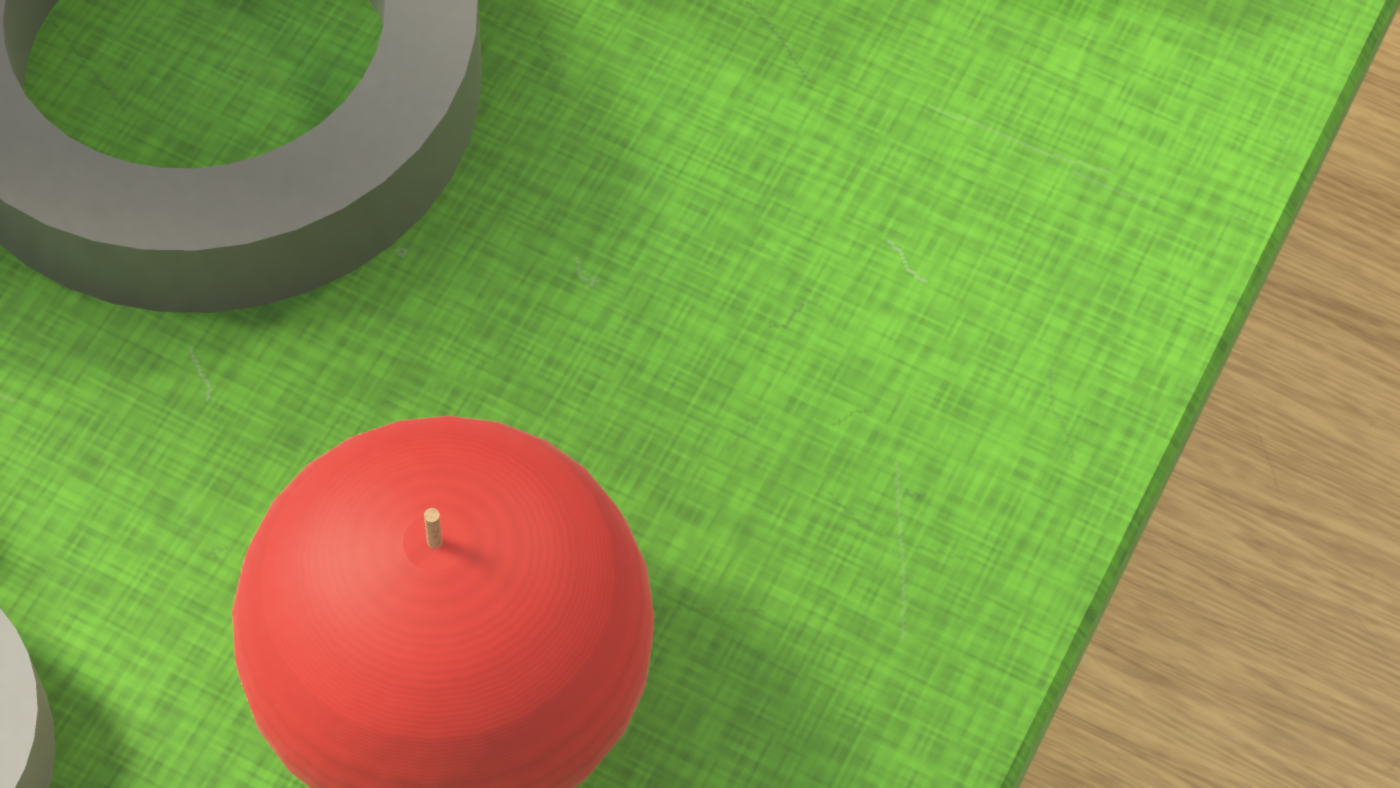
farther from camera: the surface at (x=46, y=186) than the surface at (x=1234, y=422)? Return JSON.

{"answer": false}

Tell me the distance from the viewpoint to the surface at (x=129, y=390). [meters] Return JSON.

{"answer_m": 0.567}

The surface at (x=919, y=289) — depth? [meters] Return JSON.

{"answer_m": 0.583}

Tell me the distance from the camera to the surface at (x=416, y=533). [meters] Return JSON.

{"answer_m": 0.480}

